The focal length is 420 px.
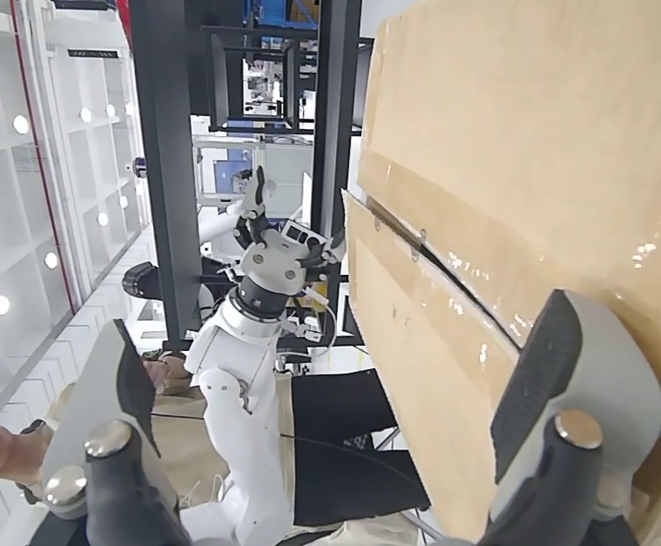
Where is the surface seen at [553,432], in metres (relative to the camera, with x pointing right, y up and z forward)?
(0.039, -0.028, 0.071)

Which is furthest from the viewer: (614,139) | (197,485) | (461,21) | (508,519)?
(197,485)

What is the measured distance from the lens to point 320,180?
1043 millimetres

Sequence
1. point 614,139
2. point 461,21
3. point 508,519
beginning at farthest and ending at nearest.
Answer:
point 461,21, point 614,139, point 508,519

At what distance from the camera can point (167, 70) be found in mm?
755

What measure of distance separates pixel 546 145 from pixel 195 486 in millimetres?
934

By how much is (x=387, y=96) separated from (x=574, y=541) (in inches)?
10.00

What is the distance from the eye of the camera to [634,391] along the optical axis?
0.075m

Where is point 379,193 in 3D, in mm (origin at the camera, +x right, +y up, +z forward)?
(31, 50, 271)

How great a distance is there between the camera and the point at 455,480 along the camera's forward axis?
17.9 cm

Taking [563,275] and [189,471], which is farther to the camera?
[189,471]

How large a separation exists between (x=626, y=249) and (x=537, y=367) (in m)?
0.036

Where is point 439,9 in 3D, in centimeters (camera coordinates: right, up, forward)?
(5.2, 12.6, 19.4)

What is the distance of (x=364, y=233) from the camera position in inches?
11.36

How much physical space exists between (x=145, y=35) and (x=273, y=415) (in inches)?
23.70

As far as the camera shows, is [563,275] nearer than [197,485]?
Yes

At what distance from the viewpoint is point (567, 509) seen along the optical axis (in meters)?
0.064

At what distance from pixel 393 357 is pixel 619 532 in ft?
0.582

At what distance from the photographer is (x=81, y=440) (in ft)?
0.272

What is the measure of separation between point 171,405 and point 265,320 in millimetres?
560

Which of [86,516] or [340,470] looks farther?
[340,470]

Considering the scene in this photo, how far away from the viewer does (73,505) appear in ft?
0.243

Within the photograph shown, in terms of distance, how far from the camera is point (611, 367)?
77mm
